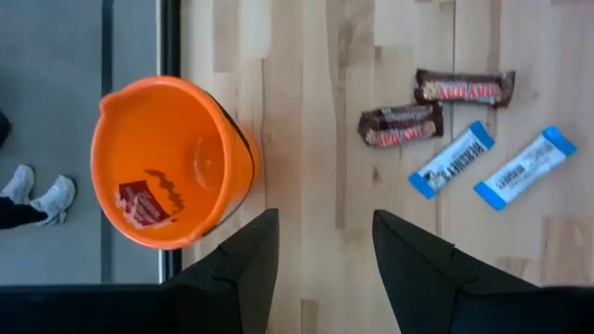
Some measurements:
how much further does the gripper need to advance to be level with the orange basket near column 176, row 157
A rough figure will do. About 28cm.
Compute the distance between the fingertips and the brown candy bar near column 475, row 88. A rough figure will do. roughly 28cm
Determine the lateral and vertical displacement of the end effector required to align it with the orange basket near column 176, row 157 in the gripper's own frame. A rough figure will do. It's 18cm left and 7cm down in the gripper's frame.
